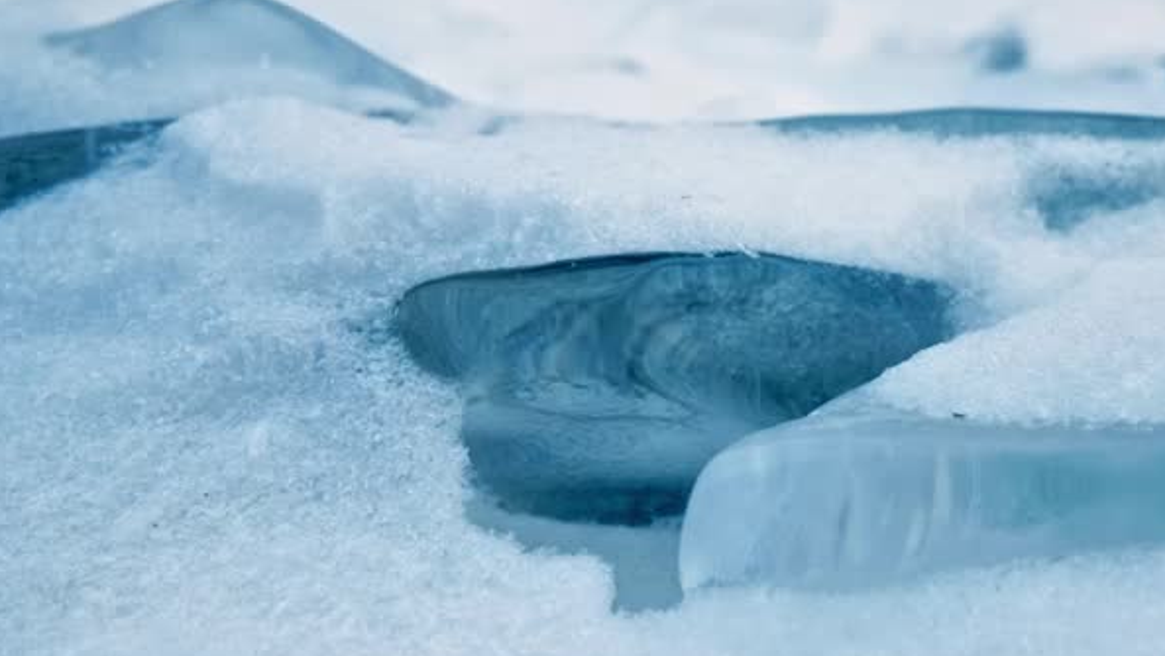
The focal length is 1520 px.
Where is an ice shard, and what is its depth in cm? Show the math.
Pixel: (649, 364)
Edges: (427, 368), (945, 319)
Apparent size = √((945 − 427)² + (368 − 319)²) = 520 px
True size ≈ 20.0 cm
Depth = focal length × true size ÷ apparent size = 1520 × 20.0 ÷ 520 = 58.5 cm
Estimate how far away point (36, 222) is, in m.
0.677
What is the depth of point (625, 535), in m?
0.534
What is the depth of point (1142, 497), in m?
0.479
